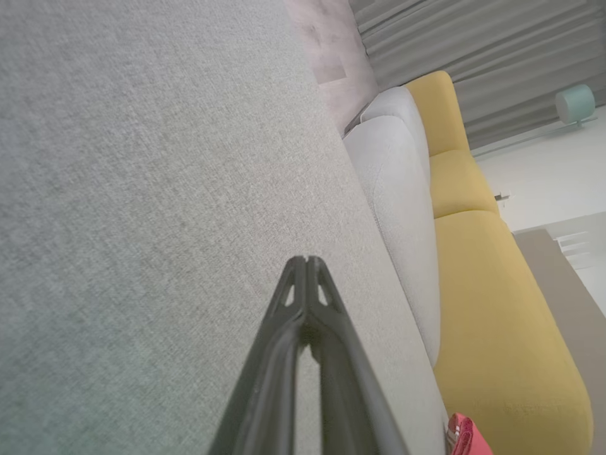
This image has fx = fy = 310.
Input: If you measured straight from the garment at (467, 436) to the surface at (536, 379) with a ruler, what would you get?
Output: Roughly 44.1 cm
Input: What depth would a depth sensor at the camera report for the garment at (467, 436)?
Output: Roughly 44.3 cm
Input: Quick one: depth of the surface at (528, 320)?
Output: Roughly 88.8 cm
